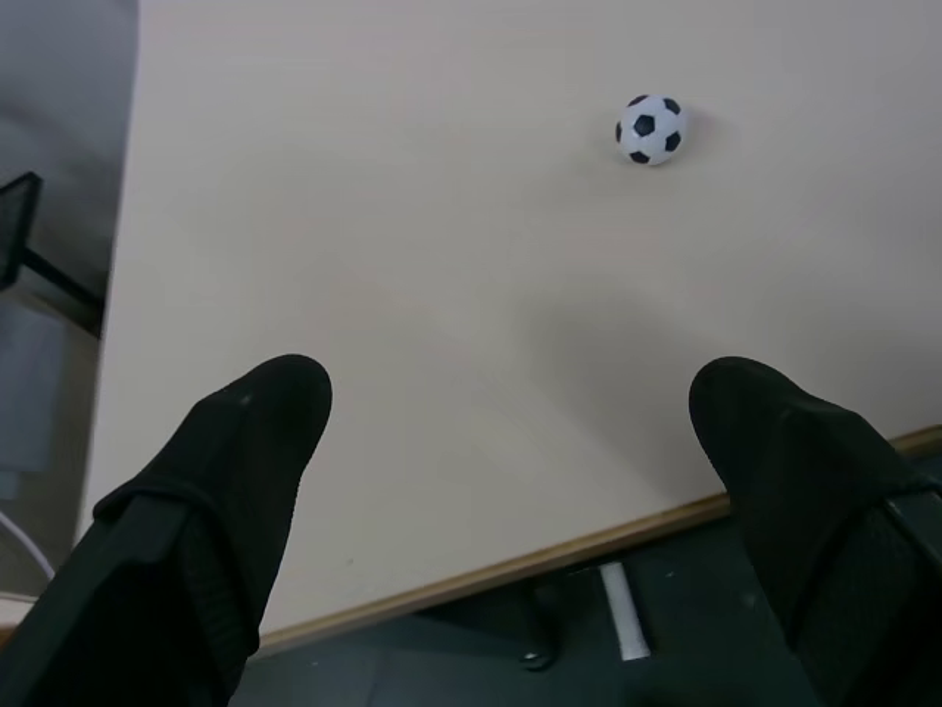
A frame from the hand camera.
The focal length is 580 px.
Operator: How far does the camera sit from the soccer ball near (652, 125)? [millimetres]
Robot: 179 mm
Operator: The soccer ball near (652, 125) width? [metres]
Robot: 0.021 m
